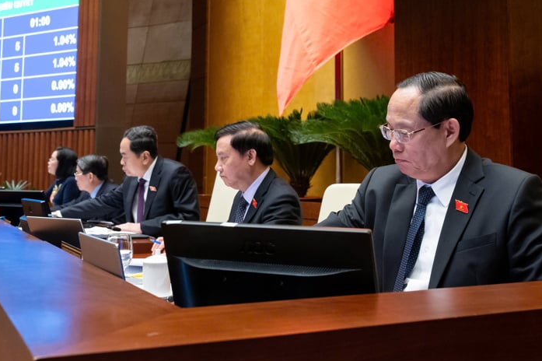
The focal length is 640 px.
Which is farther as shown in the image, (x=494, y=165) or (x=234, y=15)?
(x=234, y=15)

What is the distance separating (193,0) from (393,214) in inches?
265

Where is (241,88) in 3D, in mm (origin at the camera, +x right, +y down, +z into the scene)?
(-274, -855, 5960)

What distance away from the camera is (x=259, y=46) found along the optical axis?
224 inches

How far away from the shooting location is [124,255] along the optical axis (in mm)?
2162

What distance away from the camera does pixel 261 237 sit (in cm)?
104

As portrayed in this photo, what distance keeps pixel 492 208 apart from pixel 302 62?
264 centimetres

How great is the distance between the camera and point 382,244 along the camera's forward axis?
1.78 metres

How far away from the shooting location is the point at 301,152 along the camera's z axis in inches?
162

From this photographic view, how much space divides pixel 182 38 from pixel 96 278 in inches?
303

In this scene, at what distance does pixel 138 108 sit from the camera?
873 cm

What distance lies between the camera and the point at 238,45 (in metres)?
6.01

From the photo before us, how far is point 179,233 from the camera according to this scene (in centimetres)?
110

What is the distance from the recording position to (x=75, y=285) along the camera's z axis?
2.76 ft

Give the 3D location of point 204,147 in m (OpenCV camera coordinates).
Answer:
(-0.72, -0.36, 6.91)

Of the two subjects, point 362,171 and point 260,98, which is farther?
point 260,98

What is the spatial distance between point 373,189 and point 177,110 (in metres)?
6.67

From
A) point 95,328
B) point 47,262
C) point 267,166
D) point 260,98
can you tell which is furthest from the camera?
point 260,98

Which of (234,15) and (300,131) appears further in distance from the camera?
(234,15)

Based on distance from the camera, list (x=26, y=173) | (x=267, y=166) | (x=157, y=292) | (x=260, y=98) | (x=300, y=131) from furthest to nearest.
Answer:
(x=26, y=173), (x=260, y=98), (x=300, y=131), (x=267, y=166), (x=157, y=292)

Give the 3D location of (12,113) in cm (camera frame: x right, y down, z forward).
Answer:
(-302, -78, 755)

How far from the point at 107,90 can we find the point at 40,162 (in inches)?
48.4

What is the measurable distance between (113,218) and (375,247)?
319 cm
